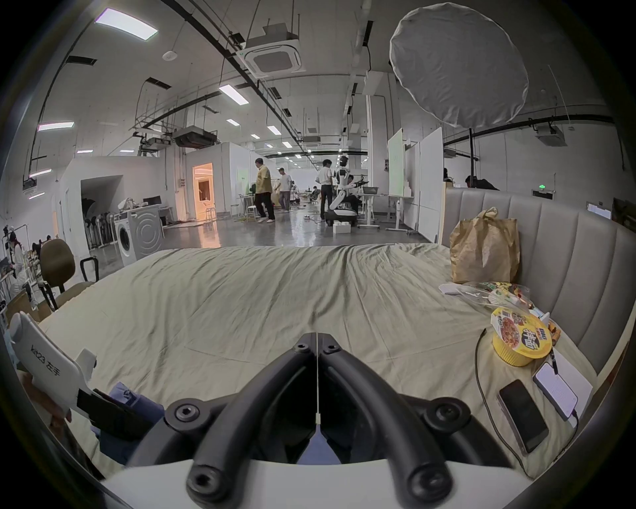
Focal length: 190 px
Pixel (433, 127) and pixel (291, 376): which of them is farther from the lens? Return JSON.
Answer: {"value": "pixel (433, 127)"}
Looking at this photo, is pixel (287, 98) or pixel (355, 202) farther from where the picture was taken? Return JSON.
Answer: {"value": "pixel (287, 98)"}
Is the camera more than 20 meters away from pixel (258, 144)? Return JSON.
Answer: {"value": false}
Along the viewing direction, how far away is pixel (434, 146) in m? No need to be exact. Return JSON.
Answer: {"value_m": 2.1}
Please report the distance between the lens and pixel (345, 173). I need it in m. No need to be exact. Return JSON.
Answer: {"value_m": 3.7}
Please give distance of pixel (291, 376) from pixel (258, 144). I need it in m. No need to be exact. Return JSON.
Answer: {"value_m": 8.4}
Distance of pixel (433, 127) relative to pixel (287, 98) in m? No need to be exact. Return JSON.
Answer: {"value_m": 5.4}
